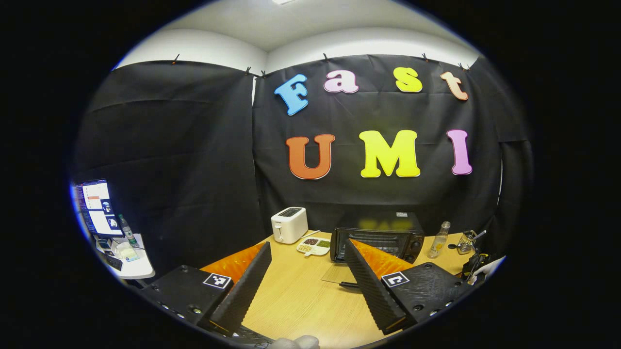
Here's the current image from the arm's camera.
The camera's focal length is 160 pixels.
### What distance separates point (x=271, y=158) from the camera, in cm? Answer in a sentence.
From the lens, point (x=271, y=158) is about 91.3 centimeters away.

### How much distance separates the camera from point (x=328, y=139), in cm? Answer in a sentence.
From the lens, point (x=328, y=139) is about 84.7 centimeters away.

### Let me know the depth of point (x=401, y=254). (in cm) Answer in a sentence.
Point (x=401, y=254) has a depth from the camera of 39.2 centimeters.

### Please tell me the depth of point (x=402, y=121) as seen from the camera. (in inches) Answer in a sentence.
Seen from the camera, point (x=402, y=121) lies at a depth of 27.7 inches.

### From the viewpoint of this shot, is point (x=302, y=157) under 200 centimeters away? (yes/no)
Yes

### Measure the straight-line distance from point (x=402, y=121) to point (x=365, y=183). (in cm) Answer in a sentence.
Measured point to point, point (x=402, y=121) and point (x=365, y=183) are 46.2 centimeters apart.

